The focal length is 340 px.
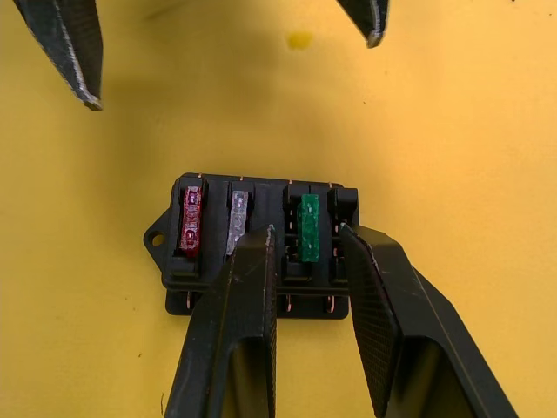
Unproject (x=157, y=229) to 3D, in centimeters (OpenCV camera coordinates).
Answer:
(-4.3, 0.8, 11.8)

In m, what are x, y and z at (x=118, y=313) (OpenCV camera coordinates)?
(-0.053, 0.035, 0.112)

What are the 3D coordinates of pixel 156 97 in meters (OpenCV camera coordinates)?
(-0.049, -0.043, 0.133)

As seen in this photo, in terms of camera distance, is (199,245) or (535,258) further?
(535,258)

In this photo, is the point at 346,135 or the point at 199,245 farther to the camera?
the point at 346,135

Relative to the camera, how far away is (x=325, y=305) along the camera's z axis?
113mm

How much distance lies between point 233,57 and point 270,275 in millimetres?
110

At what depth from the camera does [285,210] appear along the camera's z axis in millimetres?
116

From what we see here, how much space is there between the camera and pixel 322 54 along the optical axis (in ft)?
0.505

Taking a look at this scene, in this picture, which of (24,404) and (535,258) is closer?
(24,404)

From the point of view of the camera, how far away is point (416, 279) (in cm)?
6.9

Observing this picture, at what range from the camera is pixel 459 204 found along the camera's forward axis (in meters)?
0.142

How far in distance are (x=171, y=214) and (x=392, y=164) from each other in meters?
0.091

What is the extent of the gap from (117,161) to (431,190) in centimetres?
12.4

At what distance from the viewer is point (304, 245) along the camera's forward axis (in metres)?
0.108

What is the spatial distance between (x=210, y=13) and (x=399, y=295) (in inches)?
5.65

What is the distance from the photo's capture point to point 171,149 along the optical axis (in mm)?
130

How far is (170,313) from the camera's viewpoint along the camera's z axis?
0.112m

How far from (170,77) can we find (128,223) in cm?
6.2

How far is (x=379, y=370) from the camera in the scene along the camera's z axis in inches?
2.65

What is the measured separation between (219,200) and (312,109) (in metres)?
0.061
